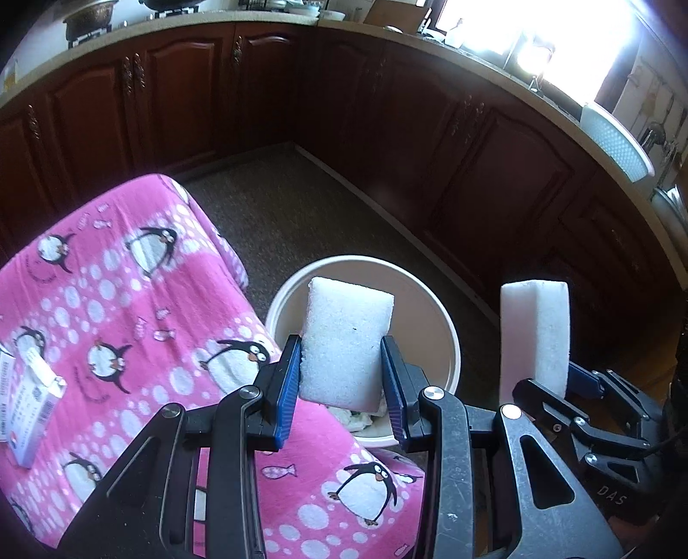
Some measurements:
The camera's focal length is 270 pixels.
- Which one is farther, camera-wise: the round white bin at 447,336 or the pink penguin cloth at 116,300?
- That would be the round white bin.
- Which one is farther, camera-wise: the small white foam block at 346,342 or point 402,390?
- That would be the small white foam block at 346,342.
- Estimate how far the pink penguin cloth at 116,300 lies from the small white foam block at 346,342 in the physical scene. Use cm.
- approx 22.2 centimetres
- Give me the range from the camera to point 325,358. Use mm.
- It's about 107 millimetres away.
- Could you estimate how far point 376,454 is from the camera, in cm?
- The depth is 35.0 centimetres.
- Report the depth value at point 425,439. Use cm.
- Point 425,439 sits about 6.3 centimetres away.
